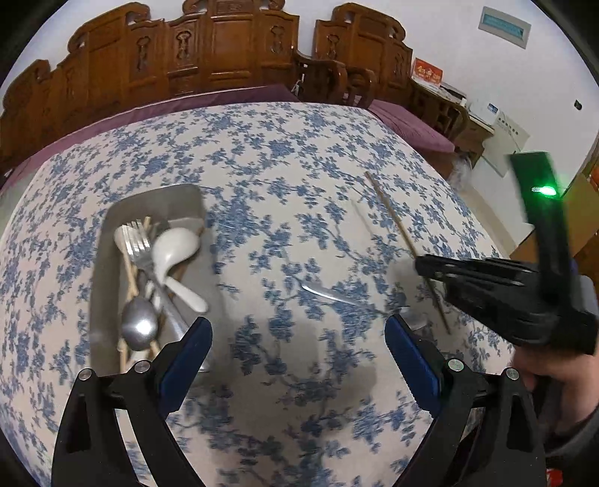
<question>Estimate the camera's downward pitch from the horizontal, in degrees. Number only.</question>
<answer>52</answer>
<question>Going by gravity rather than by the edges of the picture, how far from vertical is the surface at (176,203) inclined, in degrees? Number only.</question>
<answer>2</answer>
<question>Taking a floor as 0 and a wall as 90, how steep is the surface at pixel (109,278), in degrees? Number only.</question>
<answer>88</answer>
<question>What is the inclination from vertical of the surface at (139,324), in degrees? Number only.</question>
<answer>76</answer>
